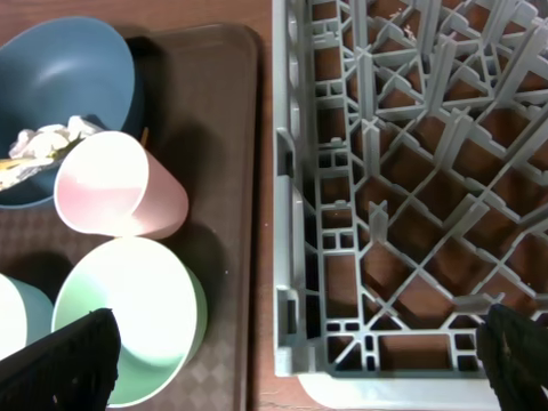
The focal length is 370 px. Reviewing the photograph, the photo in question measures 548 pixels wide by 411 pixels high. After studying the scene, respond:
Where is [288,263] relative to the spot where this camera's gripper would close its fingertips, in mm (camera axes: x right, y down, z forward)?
(3, -3, 110)

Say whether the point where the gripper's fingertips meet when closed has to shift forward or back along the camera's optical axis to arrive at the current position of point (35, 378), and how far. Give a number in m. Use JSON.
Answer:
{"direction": "back", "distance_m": 0.026}

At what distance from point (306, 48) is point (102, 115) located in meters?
0.225

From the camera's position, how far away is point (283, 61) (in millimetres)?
241

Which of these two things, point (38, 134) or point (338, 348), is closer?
point (338, 348)

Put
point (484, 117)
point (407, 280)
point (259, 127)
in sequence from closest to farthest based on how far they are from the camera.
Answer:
1. point (407, 280)
2. point (484, 117)
3. point (259, 127)

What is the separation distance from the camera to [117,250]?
0.289 m

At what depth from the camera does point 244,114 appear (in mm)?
353

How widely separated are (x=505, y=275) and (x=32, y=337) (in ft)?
1.180

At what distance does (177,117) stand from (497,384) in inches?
13.74

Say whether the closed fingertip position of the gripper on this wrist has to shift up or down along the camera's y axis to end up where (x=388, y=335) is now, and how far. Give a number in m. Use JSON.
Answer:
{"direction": "down", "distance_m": 0.056}

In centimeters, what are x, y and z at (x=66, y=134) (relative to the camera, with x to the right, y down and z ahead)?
(-20.3, -7.0, 37.3)

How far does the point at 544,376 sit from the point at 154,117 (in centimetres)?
37.6

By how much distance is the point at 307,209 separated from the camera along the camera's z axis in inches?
10.53

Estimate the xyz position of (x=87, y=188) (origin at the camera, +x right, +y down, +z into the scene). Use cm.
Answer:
(-14.2, -1.3, 28.9)

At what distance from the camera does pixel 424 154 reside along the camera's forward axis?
11.26 inches

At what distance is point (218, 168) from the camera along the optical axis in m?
0.345

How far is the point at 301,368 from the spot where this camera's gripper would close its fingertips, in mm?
127

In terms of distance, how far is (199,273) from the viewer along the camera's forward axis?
321 mm

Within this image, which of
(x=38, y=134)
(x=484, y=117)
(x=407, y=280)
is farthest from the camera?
(x=38, y=134)

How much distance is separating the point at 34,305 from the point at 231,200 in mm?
185

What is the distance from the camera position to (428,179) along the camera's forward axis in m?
0.277

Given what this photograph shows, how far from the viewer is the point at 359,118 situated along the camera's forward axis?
30.3 centimetres

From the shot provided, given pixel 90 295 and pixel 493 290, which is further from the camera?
pixel 90 295

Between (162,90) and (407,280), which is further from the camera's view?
(162,90)

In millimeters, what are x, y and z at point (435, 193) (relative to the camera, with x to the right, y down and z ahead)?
(126, -9, 282)
